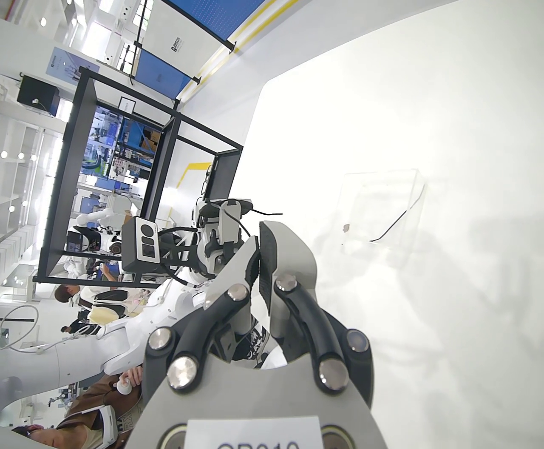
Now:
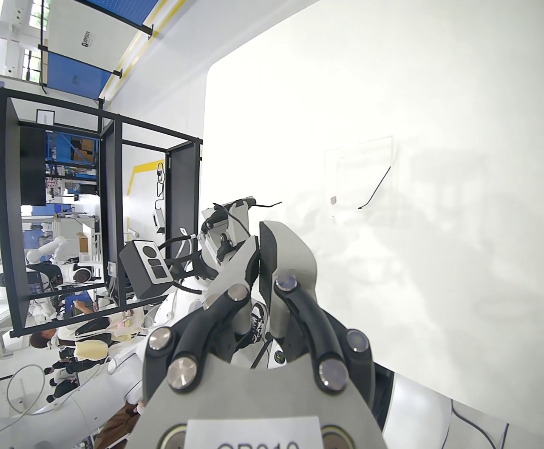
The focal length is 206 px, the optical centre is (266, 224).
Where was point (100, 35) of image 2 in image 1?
[188, 43]
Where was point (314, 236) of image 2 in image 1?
[318, 260]
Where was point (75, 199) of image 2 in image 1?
[134, 181]
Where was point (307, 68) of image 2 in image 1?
[350, 93]
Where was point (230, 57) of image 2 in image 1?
[285, 76]
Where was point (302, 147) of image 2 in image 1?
[327, 168]
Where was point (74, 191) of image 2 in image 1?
[134, 174]
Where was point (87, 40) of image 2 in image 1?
[177, 45]
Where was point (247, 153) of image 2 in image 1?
[276, 165]
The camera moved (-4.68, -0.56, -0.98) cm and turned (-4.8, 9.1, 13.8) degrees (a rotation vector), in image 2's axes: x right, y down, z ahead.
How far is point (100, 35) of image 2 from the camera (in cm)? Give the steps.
Match in image 1: (188, 43)
Lens distortion: too large to triangulate
Estimated depth ≈ 299.5 cm
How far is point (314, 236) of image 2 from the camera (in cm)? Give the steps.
Match in image 1: (318, 260)
Lens distortion: small
Corrected for the turn = (318, 260) rotated by (4.8, -9.1, -13.8) degrees = (289, 233)
Disparity in x = 289 − 314 = -25 px
Pixels from centre = 289 − 266 = 23 px
Depth = (focal length × move right − pixels from centre × move ahead) / disparity = (206 × (-4.68) − 23 × (-0.98)) / (-25) = (-964.08 − (-22.54)) / (-25) = -941.54 / (-25) = 37.7 cm
